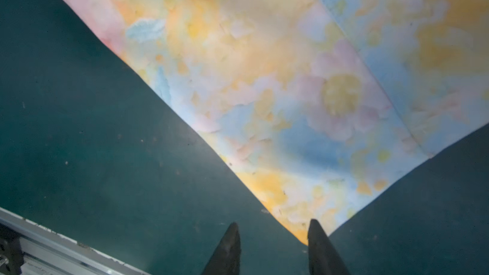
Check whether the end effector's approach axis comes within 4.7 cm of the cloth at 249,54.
No
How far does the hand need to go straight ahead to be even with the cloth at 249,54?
6.1 cm
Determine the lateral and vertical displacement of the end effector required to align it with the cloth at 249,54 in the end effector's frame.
1.6 cm left and 7.0 cm up
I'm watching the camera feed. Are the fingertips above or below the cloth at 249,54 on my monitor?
Below
